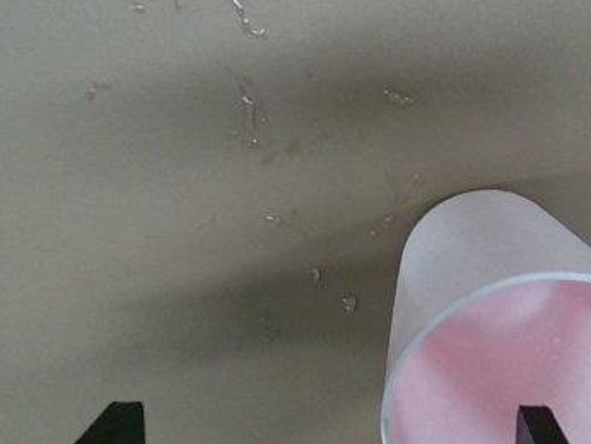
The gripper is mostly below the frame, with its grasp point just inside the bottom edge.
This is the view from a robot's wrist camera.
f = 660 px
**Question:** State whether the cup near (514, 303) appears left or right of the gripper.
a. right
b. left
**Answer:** a. right

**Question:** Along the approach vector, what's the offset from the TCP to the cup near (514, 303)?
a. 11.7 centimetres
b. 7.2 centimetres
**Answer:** b. 7.2 centimetres

